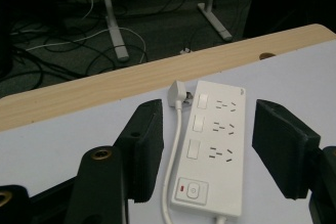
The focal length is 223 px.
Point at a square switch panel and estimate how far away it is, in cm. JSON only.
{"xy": [191, 190], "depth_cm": 27.0}
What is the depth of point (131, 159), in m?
0.08
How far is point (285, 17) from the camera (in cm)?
125.1
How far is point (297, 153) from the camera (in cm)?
7.7
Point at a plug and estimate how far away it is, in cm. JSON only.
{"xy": [177, 94], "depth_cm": 35.4}
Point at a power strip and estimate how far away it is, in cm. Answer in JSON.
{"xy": [212, 147], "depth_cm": 31.1}
